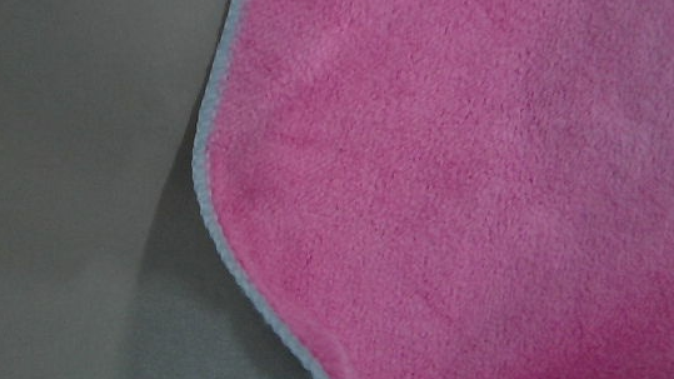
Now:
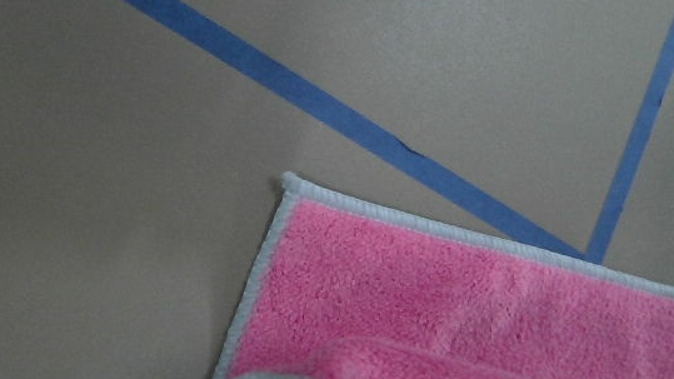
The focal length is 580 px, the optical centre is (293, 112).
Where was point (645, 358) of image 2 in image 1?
out of view
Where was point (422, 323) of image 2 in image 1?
out of view
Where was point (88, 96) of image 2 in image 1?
out of view
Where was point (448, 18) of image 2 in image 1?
out of view
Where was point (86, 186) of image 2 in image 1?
out of view
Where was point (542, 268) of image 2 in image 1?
out of view
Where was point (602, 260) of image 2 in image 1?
out of view
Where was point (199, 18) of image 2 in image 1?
out of view
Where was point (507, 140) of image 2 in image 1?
out of view
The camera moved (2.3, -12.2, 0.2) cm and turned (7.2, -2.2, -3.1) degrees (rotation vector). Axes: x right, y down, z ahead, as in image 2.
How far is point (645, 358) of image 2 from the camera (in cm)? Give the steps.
Match in image 1: out of view, so can't triangulate
Depth: about 24.6 cm
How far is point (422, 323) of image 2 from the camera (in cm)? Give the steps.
Match in image 1: out of view, so can't triangulate
Depth: about 21.2 cm
